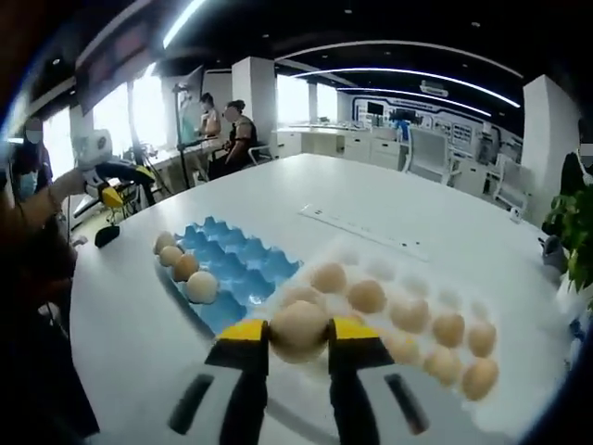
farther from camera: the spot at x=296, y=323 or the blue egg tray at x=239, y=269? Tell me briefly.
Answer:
The blue egg tray at x=239, y=269 is deeper.
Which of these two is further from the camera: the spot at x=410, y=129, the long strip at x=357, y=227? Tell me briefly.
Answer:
The spot at x=410, y=129 is the farther one.
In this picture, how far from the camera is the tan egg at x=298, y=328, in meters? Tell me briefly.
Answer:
About 0.095 meters.
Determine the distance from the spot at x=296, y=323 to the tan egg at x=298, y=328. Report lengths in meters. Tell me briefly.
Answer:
Approximately 0.004 meters.
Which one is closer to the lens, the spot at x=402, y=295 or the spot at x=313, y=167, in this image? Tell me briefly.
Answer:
The spot at x=402, y=295 is in front.
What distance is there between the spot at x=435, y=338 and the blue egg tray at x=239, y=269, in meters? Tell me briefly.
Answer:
Roughly 0.251 meters.
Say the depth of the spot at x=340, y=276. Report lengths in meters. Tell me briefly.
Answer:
About 0.210 meters from the camera.
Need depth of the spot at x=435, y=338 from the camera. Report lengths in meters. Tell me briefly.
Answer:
0.135 meters or so.
